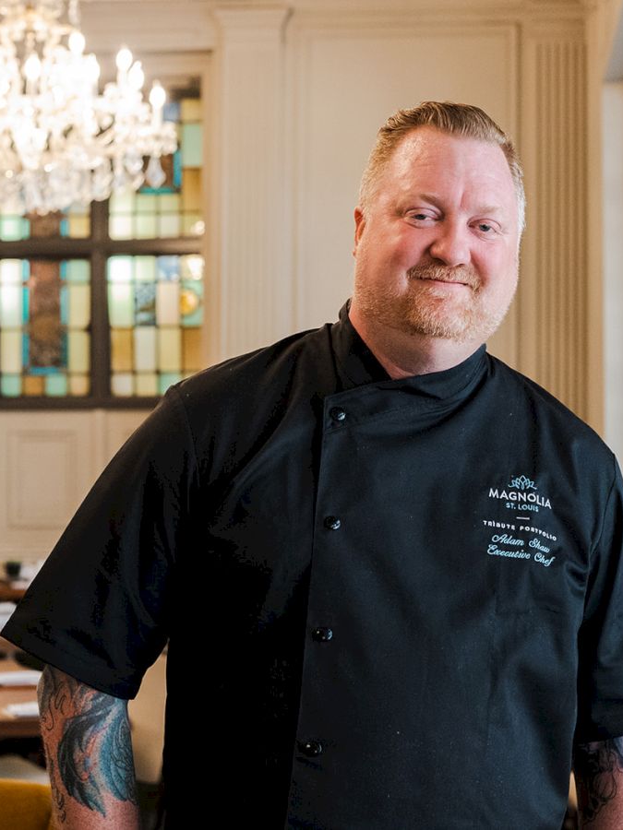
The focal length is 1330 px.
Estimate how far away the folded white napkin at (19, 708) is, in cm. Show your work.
Edge pixels: (4, 712), (38, 708)
Actual span ~ 11.7 cm
Span in pixels = sqrt((38 - 4)**2 + (712 - 708)**2) = 34 px
Depth = focal length * actual span / span in pixels = 1330 * 11.7 / 34 = 457.7 cm
